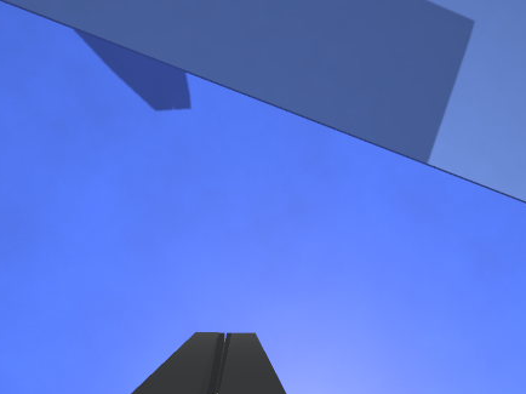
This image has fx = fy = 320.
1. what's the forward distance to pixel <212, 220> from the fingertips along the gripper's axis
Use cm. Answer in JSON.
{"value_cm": 9.1}
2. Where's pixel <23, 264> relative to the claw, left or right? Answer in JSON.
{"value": "left"}
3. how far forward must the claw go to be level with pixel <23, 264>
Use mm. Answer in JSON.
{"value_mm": 77}
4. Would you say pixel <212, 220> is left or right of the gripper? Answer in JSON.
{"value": "left"}
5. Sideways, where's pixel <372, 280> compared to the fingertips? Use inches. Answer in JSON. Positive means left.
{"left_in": -3.1}
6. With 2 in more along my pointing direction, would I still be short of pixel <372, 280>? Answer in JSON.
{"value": true}
